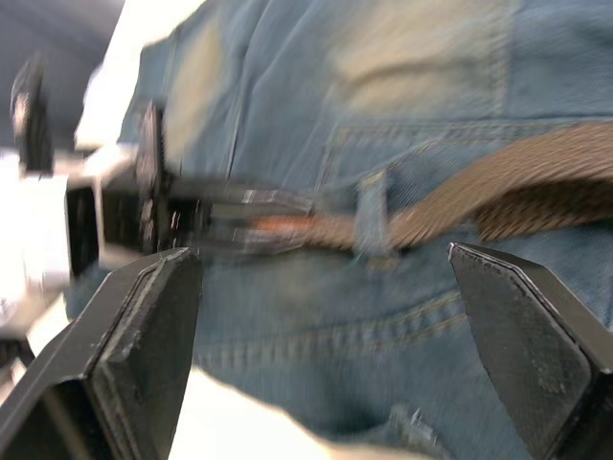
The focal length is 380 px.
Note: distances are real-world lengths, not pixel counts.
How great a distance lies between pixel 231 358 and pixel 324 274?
0.094 m

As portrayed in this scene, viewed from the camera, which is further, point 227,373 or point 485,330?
point 227,373

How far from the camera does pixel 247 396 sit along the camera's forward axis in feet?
0.770

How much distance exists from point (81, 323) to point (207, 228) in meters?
0.138

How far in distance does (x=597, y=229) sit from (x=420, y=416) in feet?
0.332

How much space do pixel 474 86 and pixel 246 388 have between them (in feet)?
0.699

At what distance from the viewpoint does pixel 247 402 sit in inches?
9.19

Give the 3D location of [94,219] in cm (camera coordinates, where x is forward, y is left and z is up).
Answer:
(17.8, 10.1, 0.3)

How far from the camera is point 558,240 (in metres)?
0.134

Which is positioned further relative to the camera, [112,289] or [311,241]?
[311,241]

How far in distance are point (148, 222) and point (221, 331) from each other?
111mm

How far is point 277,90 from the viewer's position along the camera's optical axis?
297 millimetres

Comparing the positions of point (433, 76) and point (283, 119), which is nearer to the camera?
point (433, 76)

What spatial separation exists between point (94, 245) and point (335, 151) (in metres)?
0.140

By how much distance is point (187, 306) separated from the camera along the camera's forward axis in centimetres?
8.5

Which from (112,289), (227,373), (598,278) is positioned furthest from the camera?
(227,373)

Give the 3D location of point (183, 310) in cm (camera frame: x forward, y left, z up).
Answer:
(8.3, 2.7, -1.8)

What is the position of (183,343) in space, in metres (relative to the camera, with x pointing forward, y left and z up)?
(0.082, 0.027, -0.026)

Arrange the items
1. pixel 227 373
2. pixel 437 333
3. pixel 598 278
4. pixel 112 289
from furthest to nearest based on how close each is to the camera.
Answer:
pixel 227 373, pixel 437 333, pixel 598 278, pixel 112 289

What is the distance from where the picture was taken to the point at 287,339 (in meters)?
0.219

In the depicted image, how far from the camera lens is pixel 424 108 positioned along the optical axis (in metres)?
0.190

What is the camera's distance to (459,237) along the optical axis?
15.9 cm

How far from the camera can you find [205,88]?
0.396 metres
